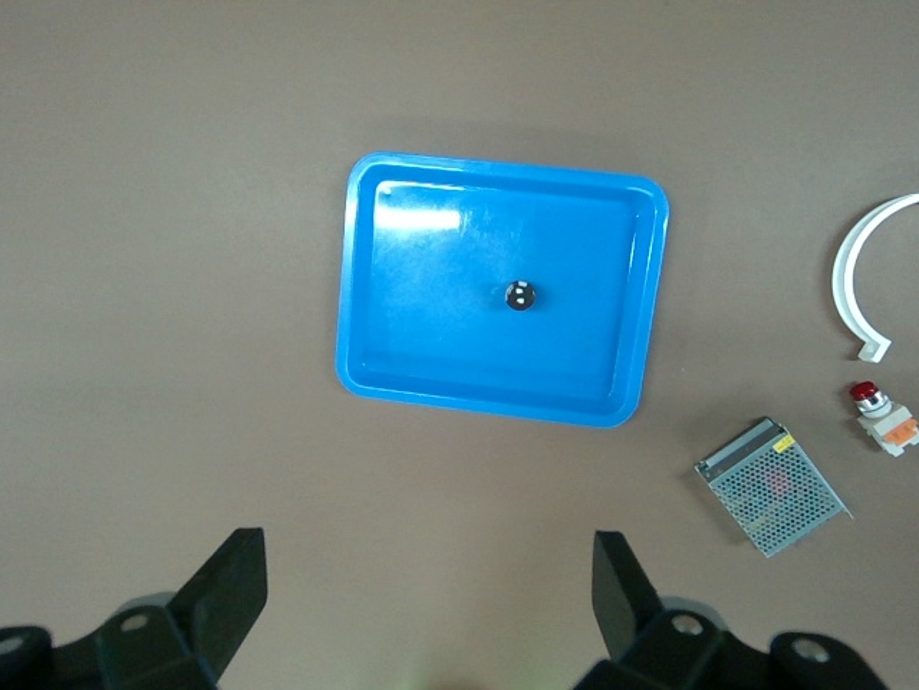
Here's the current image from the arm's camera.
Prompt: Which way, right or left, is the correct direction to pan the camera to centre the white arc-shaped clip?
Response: right

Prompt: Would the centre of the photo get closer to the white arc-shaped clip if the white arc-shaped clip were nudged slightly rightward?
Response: no

